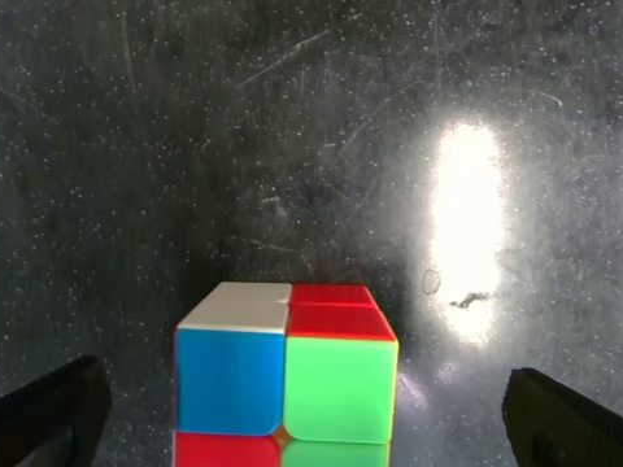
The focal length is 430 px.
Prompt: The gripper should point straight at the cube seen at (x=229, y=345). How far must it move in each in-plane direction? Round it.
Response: left by 2 cm; up by 0 cm

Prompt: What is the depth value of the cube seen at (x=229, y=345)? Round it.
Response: 10 cm

